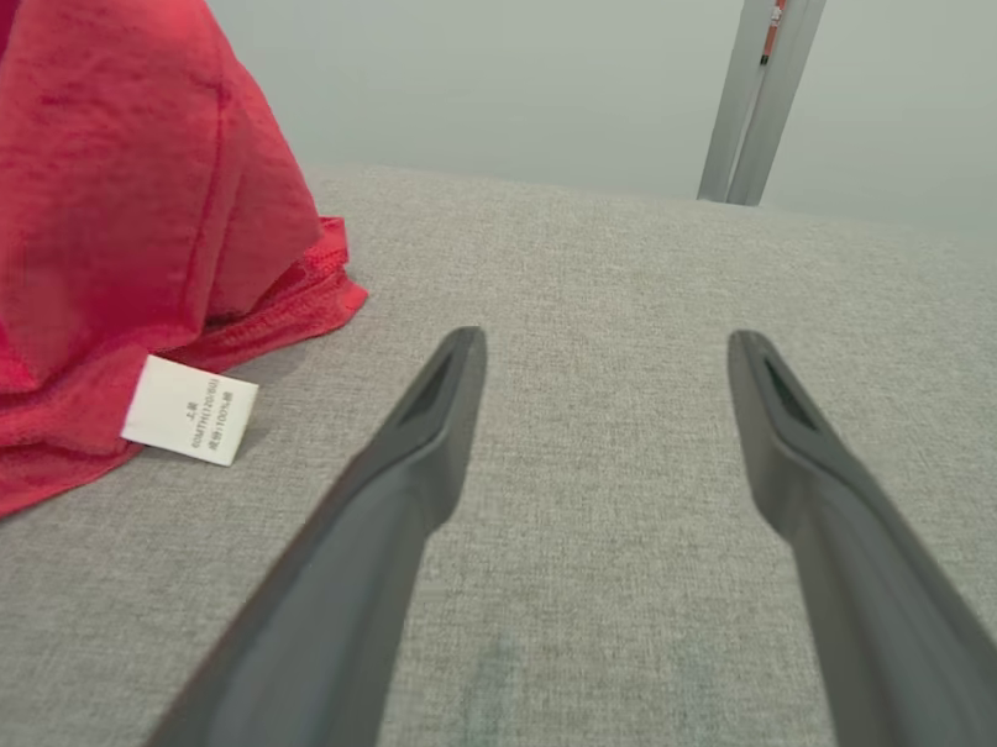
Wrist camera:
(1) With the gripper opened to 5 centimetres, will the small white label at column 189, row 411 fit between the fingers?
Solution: yes
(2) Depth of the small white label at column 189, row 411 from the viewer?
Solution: Estimated at 17.7 centimetres.
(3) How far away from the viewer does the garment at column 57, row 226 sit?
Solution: About 14.5 centimetres.
